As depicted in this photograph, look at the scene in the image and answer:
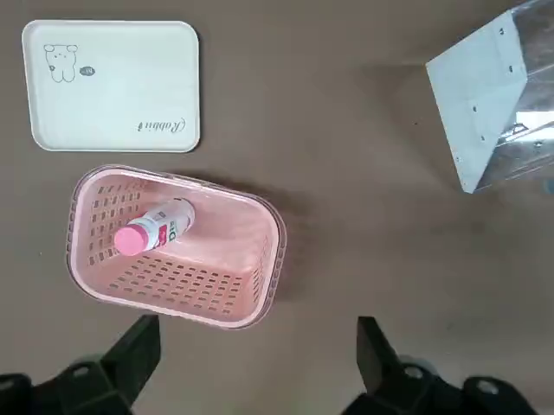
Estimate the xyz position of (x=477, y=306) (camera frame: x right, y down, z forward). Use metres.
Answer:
(0.385, 0.183, 0.645)

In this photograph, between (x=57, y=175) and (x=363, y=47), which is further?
(x=57, y=175)

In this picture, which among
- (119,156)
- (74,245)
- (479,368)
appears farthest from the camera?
(479,368)

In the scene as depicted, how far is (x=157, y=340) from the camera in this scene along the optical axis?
143 mm

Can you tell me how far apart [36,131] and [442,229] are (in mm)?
768

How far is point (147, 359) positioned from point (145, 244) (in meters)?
0.331

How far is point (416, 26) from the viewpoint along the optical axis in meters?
0.566

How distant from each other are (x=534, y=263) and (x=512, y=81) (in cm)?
40.2

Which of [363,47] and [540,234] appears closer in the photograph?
[363,47]

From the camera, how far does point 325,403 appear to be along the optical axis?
0.687m

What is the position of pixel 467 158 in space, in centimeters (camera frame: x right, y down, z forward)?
(31.4, -8.9, 55.6)

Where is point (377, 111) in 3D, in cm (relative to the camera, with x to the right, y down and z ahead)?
(17.5, -17.7, 59.1)

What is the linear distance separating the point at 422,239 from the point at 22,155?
764mm

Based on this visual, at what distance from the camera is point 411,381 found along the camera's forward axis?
0.301ft

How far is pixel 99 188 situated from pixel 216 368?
0.428m

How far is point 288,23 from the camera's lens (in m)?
0.571

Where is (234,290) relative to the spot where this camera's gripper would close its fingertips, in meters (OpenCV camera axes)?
(-0.068, 0.083, 0.421)

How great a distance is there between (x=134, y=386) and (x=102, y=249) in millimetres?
464

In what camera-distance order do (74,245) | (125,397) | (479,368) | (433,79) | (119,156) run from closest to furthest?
(125,397) < (74,245) < (433,79) < (119,156) < (479,368)

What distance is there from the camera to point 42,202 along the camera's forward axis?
634 mm

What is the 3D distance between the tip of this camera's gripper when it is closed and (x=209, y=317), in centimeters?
35.3

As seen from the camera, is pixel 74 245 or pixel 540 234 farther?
pixel 540 234

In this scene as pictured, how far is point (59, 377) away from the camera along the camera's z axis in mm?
94

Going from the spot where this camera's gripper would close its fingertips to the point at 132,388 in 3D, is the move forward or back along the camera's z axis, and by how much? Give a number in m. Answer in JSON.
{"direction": "back", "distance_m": 0.040}

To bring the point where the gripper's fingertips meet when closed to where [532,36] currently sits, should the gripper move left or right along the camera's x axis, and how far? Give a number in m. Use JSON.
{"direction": "right", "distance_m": 0.315}

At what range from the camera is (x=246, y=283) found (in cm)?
59.9

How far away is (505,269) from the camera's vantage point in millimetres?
631
